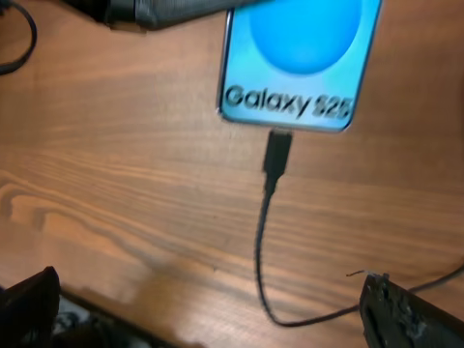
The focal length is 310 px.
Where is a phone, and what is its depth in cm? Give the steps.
Pixel: (298, 42)
Endpoints: (223, 52), (364, 67)
Apparent span = sqrt((364 - 223)^2 + (67 - 52)^2) = 142 px
Real span ≈ 6.7 cm
Distance from the camera = focal length * real span / apparent span = 310 * 6.7 / 142 = 14.6 cm
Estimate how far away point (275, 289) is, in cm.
32.6
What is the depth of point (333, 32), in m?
0.140
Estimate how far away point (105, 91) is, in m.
0.493
